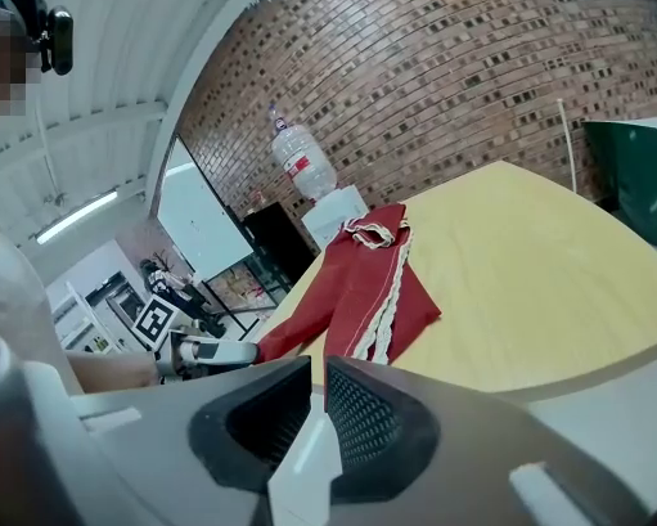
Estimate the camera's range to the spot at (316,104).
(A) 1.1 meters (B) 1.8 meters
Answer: A
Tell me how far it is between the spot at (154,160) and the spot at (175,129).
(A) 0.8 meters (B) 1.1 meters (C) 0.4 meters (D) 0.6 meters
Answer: A
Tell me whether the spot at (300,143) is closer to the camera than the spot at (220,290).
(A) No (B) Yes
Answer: B
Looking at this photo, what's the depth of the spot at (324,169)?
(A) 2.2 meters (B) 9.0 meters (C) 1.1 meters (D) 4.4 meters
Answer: C
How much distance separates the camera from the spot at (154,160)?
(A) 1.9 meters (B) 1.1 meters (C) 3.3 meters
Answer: A
